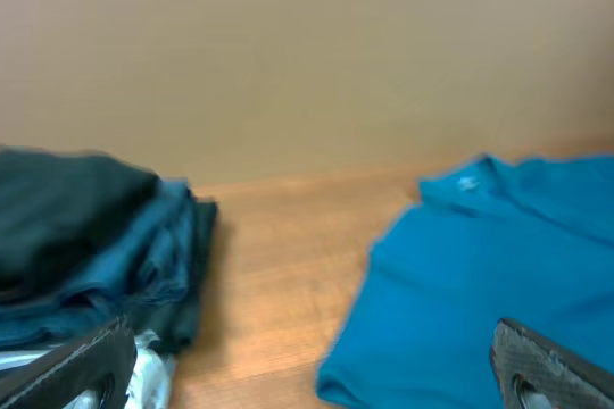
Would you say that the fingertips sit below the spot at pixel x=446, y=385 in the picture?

no

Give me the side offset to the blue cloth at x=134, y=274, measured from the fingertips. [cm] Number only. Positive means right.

-14.6

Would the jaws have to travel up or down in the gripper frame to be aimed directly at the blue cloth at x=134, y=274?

down

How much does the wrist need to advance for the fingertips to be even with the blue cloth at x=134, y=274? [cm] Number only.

17.1

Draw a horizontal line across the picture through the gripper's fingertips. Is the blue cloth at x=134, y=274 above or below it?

above

